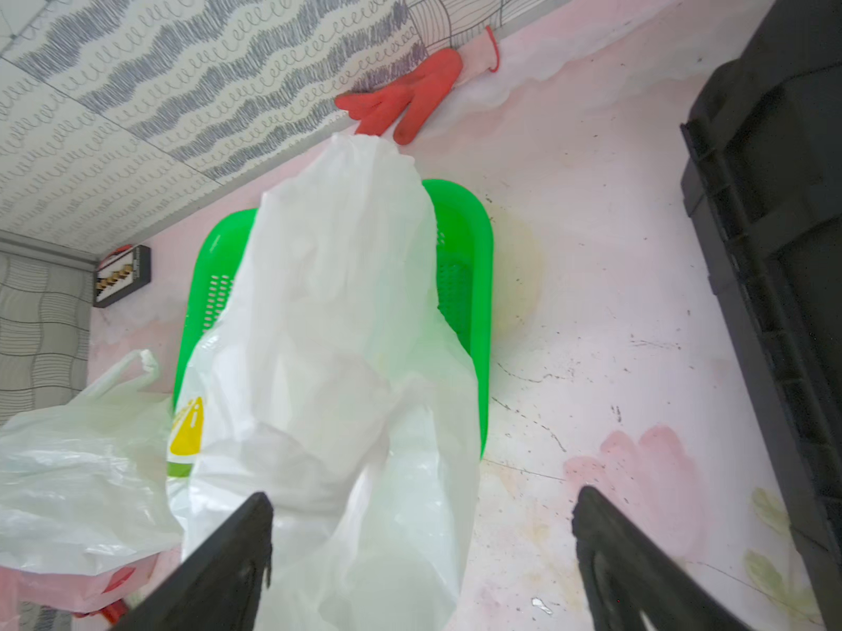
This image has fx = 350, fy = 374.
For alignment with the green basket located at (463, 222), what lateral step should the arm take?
It comes to 3.9 centimetres right.

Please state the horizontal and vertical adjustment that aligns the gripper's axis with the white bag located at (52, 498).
The gripper should go 33.6 centimetres left and 20.2 centimetres down.

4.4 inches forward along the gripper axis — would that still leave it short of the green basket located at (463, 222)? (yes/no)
Yes

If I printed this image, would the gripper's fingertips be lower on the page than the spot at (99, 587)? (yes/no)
No.

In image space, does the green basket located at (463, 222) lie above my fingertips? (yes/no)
Yes.

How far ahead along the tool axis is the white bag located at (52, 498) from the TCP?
15.1 centimetres or so.

